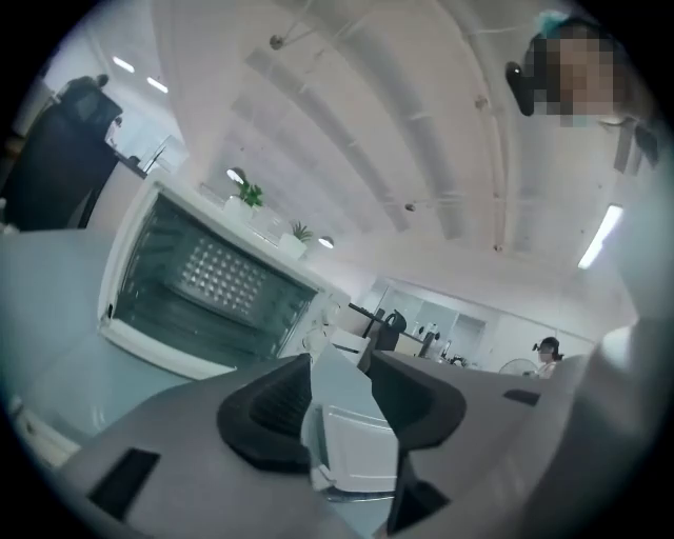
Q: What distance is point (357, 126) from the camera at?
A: 220.9cm
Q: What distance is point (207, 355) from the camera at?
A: 22.6cm
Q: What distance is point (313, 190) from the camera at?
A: 415.1cm
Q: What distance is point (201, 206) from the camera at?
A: 16.8cm
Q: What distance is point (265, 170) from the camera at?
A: 387.1cm
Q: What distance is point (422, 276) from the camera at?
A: 344.7cm
